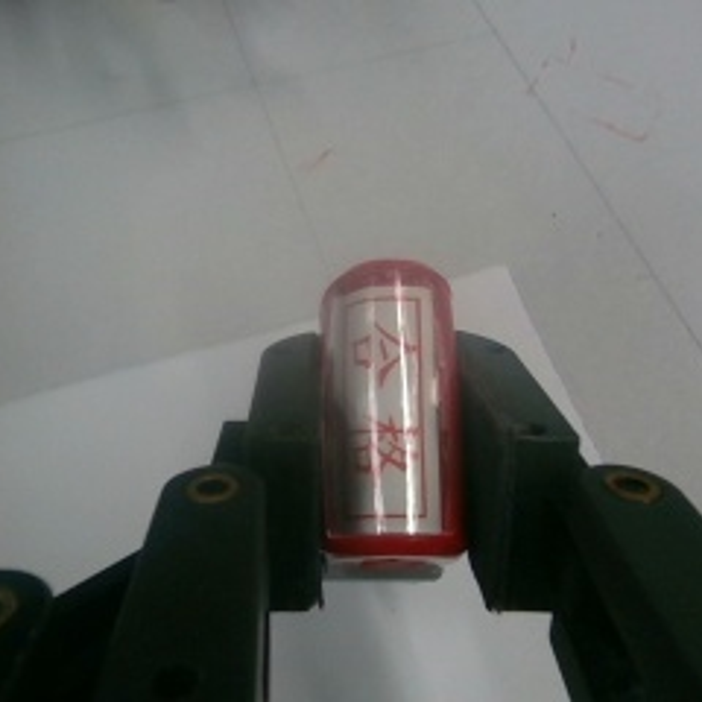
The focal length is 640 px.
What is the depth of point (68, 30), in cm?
23.3
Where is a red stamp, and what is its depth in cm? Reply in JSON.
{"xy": [387, 408], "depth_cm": 8.8}
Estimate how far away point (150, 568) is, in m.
0.06
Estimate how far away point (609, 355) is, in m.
0.17
